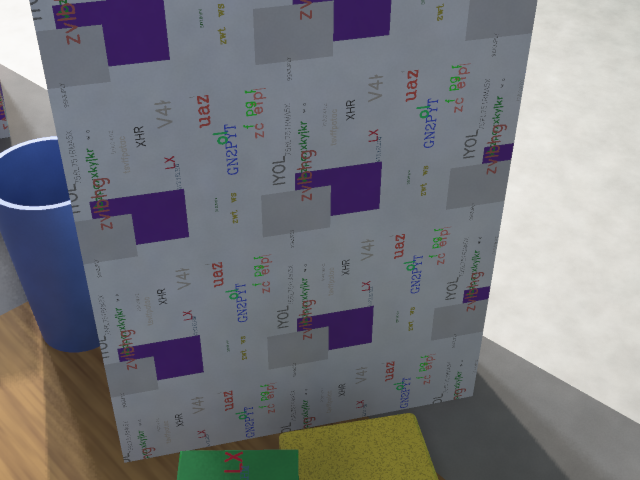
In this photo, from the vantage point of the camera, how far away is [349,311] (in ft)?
1.496

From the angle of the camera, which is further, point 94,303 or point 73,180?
point 94,303

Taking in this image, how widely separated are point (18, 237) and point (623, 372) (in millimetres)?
1239

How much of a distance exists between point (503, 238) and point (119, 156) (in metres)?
1.475

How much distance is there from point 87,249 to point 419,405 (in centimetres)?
21.4

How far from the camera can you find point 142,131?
365mm

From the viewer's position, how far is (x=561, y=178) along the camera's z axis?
1.933 meters

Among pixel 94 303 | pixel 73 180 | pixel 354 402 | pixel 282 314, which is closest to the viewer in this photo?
pixel 73 180

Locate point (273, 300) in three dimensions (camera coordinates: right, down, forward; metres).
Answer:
(-0.022, 0.028, 0.439)

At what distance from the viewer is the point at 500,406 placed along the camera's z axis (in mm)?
518

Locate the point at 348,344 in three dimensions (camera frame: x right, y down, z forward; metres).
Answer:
(0.014, 0.053, 0.471)

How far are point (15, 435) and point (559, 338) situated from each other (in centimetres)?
121.8

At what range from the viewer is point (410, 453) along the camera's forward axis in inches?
17.44

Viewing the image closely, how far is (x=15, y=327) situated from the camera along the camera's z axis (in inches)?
22.16

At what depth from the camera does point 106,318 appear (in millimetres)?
421

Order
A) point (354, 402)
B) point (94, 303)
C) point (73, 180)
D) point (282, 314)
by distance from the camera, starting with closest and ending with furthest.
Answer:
point (73, 180), point (94, 303), point (282, 314), point (354, 402)

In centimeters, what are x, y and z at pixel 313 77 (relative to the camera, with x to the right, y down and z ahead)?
(-0.3, -6.4, 36.9)

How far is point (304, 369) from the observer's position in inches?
18.68

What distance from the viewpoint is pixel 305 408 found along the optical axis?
1.620ft

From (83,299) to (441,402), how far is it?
20.7cm

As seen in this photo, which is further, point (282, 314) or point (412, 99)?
point (282, 314)

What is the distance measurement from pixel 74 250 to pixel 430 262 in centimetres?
18.8
